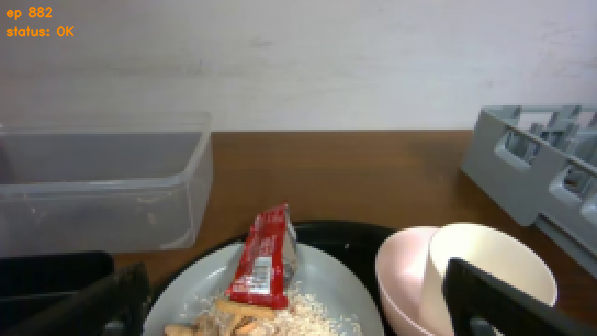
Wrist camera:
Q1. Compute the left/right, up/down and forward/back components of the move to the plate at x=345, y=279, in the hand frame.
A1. Right: 4.4 cm / down: 14.4 cm / forward: 13.7 cm

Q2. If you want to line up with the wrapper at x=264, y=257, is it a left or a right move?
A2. Left

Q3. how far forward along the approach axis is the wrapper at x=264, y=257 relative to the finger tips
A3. 13.7 cm

